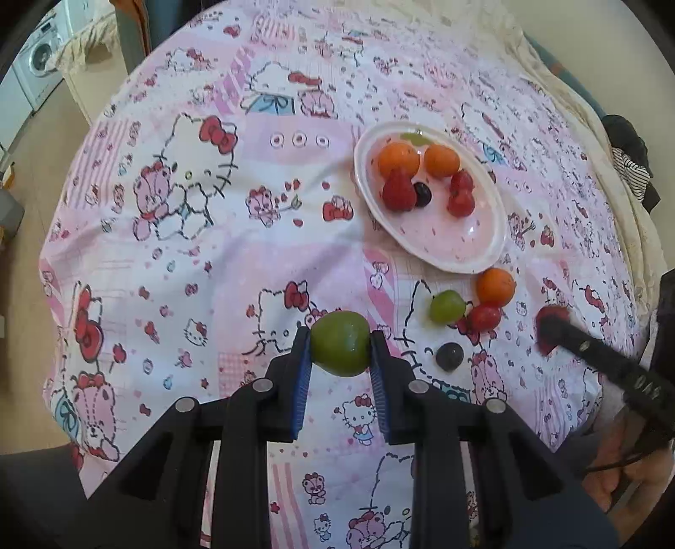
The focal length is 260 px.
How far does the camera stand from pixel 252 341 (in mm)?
172

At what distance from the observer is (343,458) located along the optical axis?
140mm

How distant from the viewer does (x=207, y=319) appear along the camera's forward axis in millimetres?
162

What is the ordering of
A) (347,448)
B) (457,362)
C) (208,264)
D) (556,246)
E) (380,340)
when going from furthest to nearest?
(556,246) → (457,362) → (208,264) → (347,448) → (380,340)

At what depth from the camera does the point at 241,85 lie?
0.230 metres

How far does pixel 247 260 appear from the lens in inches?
7.18

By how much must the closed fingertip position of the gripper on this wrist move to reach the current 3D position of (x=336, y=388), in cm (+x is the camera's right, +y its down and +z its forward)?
(-0.2, 5.2, 4.8)

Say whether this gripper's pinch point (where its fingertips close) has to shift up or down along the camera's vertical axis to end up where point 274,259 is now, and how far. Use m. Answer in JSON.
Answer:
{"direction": "up", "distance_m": 0.044}

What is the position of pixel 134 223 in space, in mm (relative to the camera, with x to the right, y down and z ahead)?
(-175, -41, 169)

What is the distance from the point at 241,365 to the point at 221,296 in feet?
0.166

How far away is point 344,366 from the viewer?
0.348 ft

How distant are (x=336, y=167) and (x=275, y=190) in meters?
0.064

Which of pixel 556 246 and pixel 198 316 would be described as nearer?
pixel 198 316

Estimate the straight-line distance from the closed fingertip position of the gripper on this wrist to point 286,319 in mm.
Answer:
64

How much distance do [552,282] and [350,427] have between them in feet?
1.051

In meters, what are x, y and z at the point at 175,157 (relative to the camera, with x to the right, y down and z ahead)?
(-0.152, -0.105, 0.189)

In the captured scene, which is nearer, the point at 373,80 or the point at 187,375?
the point at 187,375

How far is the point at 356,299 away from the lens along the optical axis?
0.207 metres

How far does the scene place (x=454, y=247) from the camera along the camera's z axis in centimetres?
26.2

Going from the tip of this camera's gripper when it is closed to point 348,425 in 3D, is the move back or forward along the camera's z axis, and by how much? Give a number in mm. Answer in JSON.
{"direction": "forward", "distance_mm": 25}

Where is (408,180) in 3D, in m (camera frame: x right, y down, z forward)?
(0.067, -0.088, 0.236)

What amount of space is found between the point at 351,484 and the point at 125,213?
0.282 metres

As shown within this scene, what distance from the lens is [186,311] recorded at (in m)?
0.154

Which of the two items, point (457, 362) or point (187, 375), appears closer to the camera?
point (187, 375)

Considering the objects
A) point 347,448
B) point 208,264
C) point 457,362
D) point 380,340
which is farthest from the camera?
point 457,362

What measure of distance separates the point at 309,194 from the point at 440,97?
12.35 inches

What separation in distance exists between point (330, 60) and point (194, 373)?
43.2 centimetres
